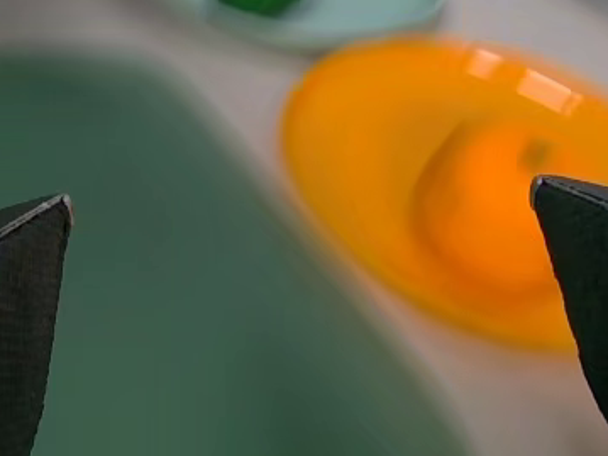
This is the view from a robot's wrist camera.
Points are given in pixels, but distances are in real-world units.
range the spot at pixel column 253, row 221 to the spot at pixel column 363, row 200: 5.1cm
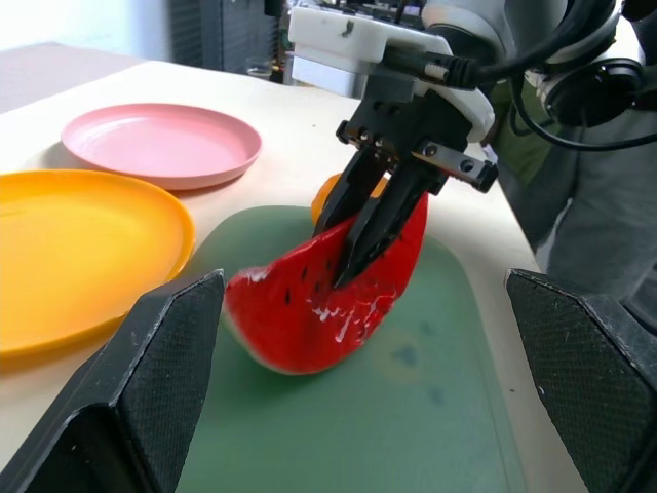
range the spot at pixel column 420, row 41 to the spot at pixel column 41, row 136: 45.6cm
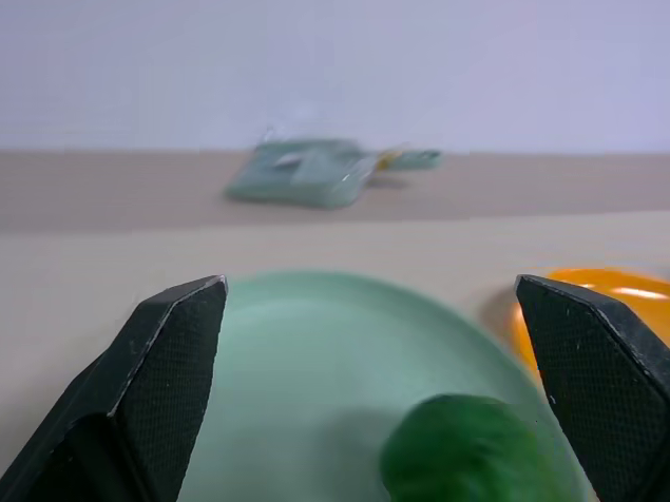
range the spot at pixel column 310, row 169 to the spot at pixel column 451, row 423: 32.9cm
